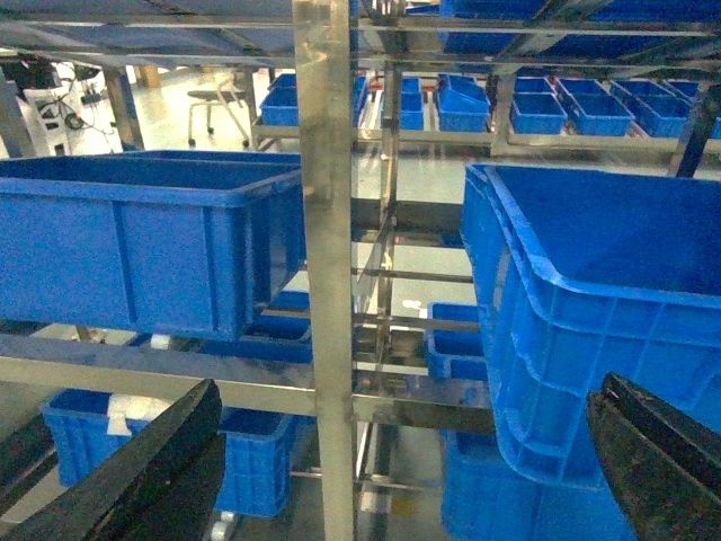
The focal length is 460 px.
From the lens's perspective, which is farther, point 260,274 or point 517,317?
point 260,274

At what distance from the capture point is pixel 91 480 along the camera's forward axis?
0.073 metres

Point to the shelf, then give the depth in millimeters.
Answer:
[328, 225], 366 millimeters

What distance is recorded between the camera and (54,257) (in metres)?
0.509

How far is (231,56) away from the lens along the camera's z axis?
79.0 cm

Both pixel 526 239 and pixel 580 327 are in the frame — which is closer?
pixel 580 327

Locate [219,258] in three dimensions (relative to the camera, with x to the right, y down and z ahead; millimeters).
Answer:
(-167, -30, 488)

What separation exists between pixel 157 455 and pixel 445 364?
0.891 metres

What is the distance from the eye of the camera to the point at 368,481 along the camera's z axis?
3.027 ft

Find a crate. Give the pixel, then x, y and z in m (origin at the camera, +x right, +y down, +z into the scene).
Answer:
(136, 237), at (-0.257, -0.053, 0.486)

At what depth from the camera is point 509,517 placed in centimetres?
70.9

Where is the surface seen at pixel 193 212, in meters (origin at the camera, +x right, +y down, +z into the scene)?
(-0.187, -0.077, 0.467)

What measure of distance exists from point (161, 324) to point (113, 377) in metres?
0.075

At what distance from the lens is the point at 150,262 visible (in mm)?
496

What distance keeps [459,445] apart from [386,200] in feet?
1.963

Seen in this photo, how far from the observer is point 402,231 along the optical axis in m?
1.129

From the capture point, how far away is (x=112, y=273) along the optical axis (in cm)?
50.5

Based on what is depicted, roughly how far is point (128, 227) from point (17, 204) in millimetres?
131

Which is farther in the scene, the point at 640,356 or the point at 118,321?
the point at 118,321
